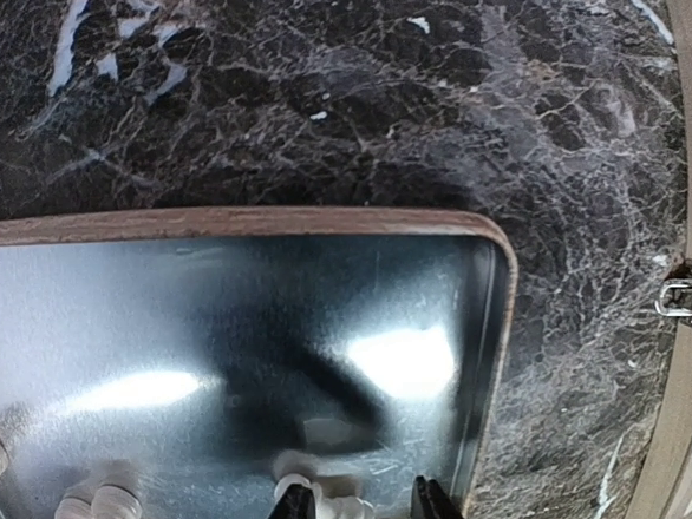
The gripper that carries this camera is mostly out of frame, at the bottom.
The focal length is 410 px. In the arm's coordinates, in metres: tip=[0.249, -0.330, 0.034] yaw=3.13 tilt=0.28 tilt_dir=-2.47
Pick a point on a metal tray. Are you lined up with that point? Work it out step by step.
Metal tray: at (174, 348)
Spot straight below the gripper: (349, 456)
Offset right in the image ≈ -0.043 m
Offset up in the image ≈ 0.038 m
Image right, in the arm's axes = (cos(yaw), sin(yaw)) = (cos(3.13), sin(3.13)) = (-1.000, 0.012)
Image up, in the arm's axes = (-sin(yaw), cos(yaw)) = (-0.012, -1.000)
Move = offset right · image right + offset up · image up = -0.043 · (-1.000, 0.012) + 0.038 · (-0.012, -1.000) = (0.043, -0.039) m
Goal = tip + move = (0.249, -0.330) + (0.043, -0.039) = (0.292, -0.369) m
Length of the move = √(0.043² + (-0.039)²) = 0.058 m
Lined up (within 0.02 m)? 0.058 ≥ 0.02, so no
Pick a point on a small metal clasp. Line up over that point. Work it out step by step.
Small metal clasp: at (686, 300)
Spot straight below the gripper: (349, 456)
Offset right in the image ≈ 0.132 m
Offset up in the image ≈ 0.038 m
Image right, in the arm's axes = (cos(yaw), sin(yaw)) = (cos(3.13), sin(3.13)) = (-1.000, 0.012)
Image up, in the arm's axes = (-sin(yaw), cos(yaw)) = (-0.012, -1.000)
Move = offset right · image right + offset up · image up = 0.132 · (-1.000, 0.012) + 0.038 · (-0.012, -1.000) = (-0.132, -0.036) m
Goal = tip + move = (0.249, -0.330) + (-0.132, -0.036) = (0.117, -0.366) m
Length of the move = √((-0.132)² + (-0.036)²) = 0.137 m
Lined up to begin with (within 0.02 m)? 0.137 ≥ 0.02, so no
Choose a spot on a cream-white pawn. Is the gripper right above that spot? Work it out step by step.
Cream-white pawn: at (117, 510)
Spot straight below the gripper: (349, 456)
Offset right in the image ≈ -0.072 m
Offset up in the image ≈ -0.011 m
Image right, in the arm's axes = (cos(yaw), sin(yaw)) = (cos(3.13), sin(3.13)) = (-1.000, 0.012)
Image up, in the arm's axes = (-sin(yaw), cos(yaw)) = (-0.012, -1.000)
Move = offset right · image right + offset up · image up = -0.072 · (-1.000, 0.012) + (-0.011) · (-0.012, -1.000) = (0.072, 0.010) m
Goal = tip + move = (0.249, -0.330) + (0.072, 0.010) = (0.321, -0.320) m
Length of the move = √(0.072² + 0.010²) = 0.073 m
Lined up (within 0.02 m)? 0.073 ≥ 0.02, so no
